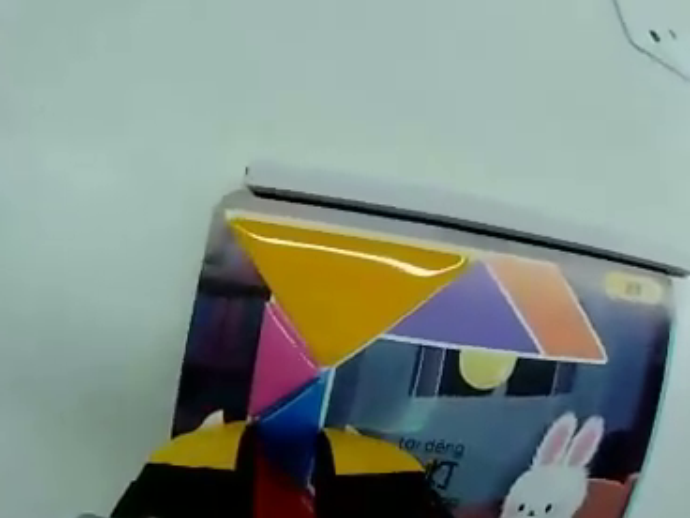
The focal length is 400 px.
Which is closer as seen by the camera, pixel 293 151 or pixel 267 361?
pixel 267 361

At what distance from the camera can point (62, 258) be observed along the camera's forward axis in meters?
0.15

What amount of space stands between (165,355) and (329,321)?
7.0 cm

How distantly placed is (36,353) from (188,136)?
0.13m

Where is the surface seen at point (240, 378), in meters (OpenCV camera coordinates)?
(-0.034, 0.041, 0.127)

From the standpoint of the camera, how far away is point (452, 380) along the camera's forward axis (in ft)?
0.42

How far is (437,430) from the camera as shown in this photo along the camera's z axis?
0.13m

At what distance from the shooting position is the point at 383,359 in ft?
0.42

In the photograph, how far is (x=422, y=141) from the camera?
16.1 cm

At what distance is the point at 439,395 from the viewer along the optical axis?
0.419 ft

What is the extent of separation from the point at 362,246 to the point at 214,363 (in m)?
0.07

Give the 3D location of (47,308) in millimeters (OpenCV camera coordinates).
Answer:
(-135, 25, 143)

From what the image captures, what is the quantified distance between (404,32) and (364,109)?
52 millimetres

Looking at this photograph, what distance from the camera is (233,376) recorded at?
0.13m

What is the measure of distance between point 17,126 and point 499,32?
269 mm

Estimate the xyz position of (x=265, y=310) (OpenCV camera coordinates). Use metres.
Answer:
(-0.027, 0.018, 0.131)

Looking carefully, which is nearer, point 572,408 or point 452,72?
point 572,408

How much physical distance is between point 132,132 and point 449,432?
18.2 centimetres

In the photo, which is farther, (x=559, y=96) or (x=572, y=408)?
(x=559, y=96)

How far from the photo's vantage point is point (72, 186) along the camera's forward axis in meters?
0.15

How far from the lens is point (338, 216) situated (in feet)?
0.45
